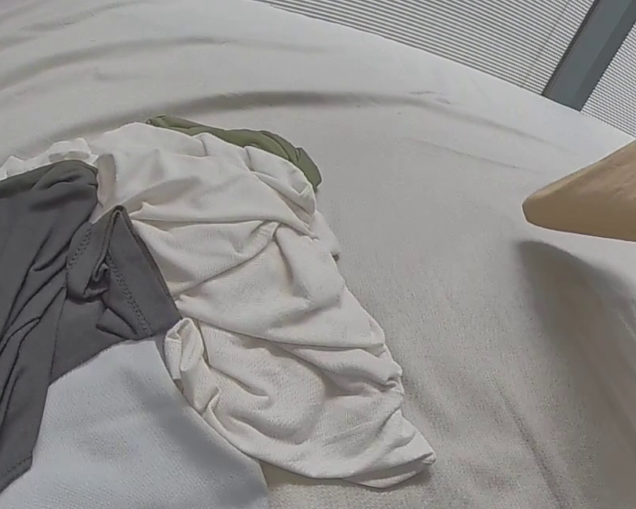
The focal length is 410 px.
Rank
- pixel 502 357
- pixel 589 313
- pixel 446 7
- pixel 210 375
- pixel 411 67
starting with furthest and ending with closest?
pixel 446 7 → pixel 411 67 → pixel 589 313 → pixel 502 357 → pixel 210 375

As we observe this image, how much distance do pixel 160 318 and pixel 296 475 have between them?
111 millimetres

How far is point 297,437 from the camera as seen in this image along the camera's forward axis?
212mm

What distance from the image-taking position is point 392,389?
239 mm

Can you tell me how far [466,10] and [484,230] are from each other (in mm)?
1047

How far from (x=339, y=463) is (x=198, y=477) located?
0.244 ft

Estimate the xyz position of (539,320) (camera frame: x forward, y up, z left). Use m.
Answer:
(0.327, -0.058, -0.198)

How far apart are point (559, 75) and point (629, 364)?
1.322 meters

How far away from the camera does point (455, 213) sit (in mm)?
428

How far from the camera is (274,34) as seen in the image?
2.524 ft

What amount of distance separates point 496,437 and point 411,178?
1.021ft

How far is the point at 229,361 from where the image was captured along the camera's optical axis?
0.221 metres

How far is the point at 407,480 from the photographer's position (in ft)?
0.681

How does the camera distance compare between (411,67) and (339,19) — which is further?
(339,19)

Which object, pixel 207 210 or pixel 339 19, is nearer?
pixel 207 210

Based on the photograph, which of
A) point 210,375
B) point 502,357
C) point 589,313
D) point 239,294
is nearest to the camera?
point 210,375

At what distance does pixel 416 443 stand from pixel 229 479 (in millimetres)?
106

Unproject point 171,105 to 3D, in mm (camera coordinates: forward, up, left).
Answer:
(462, 163, 168)

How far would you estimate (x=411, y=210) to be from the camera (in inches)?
16.27

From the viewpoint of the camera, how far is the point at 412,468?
207 millimetres

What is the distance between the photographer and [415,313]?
12.11 inches

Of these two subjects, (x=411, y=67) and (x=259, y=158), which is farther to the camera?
(x=411, y=67)

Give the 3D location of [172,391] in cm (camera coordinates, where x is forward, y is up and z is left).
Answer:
(20.3, -6.5, 7.6)
